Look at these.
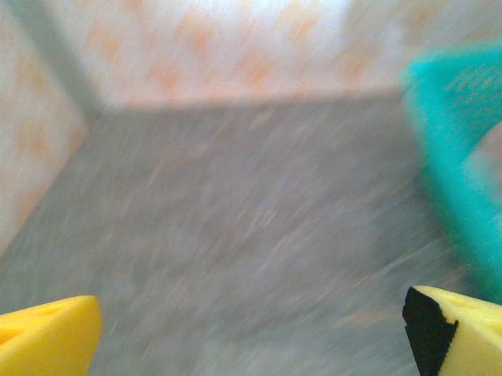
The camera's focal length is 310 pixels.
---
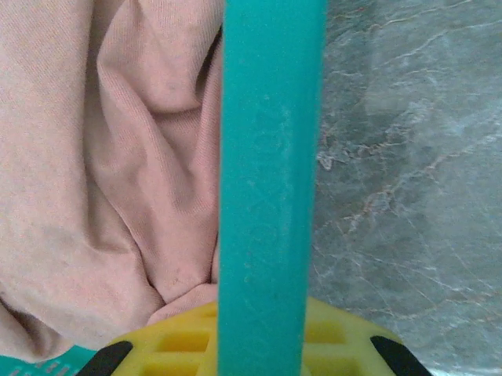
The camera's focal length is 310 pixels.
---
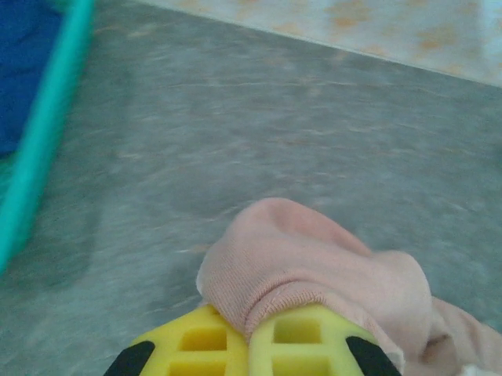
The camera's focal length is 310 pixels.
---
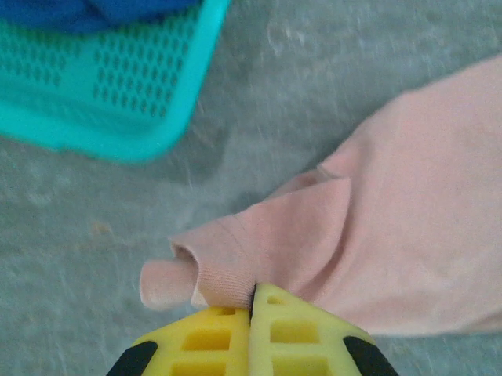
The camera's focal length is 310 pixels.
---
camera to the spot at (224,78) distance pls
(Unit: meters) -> It's roughly 0.273 m from the lens.
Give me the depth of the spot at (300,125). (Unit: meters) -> The spot at (300,125) sits about 0.271 m away.
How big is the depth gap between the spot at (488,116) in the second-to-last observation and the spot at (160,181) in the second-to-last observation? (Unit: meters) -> The spot at (488,116) in the second-to-last observation is farther by 0.141 m.
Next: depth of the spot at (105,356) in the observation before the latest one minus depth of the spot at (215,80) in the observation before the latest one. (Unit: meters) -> Just about -0.110 m.
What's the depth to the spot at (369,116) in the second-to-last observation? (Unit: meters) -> Approximately 0.432 m.
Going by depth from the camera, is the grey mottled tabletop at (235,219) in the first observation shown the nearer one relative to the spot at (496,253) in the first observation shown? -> No
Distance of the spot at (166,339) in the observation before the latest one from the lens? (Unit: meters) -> Somewhere near 0.065 m.
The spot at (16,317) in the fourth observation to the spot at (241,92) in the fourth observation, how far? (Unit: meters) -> approx 0.274 m
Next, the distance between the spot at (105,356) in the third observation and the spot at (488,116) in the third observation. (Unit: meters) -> Somewhere around 0.613 m.
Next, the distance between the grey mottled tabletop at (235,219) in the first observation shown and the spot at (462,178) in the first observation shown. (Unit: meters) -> Approximately 0.201 m.
